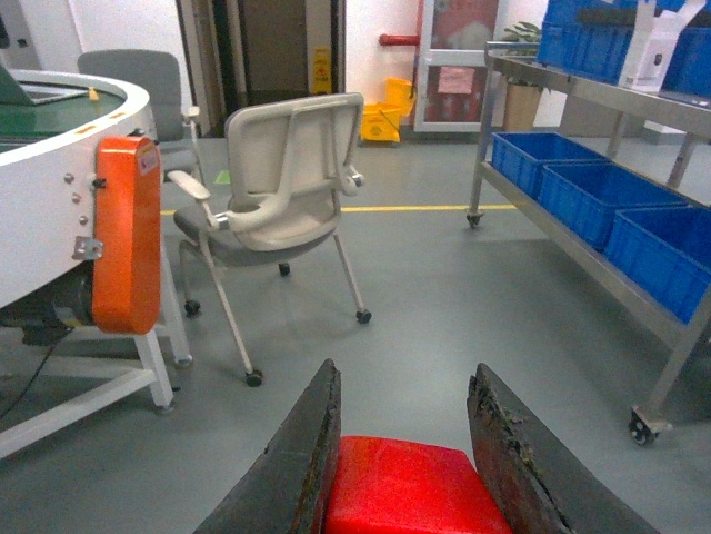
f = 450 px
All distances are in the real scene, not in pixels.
### Tell me the distance between the point at (531,172) and the point at (612,69). Round it.
approx. 0.5 metres

### Kindly provide the distance between the point at (111,101) and the point at (572,40). Round it.
approx. 1.7 metres

### Which is nearest the camera out of the point at (111,101) and the point at (531,172)?
the point at (111,101)

### Looking at this photo, what's the depth of the point at (572,40)? Round it.
approx. 1.7 metres

